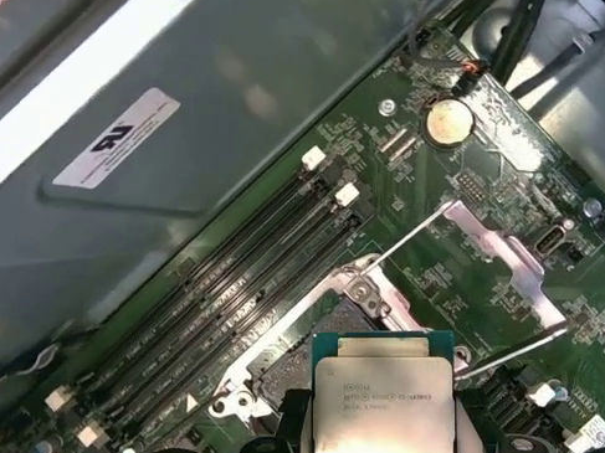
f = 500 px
* **grip width for the coin battery:** 0.9 inches
* **camera range to the socket:** 8.4 inches
* **closer: the chip or the cover plate:** The chip
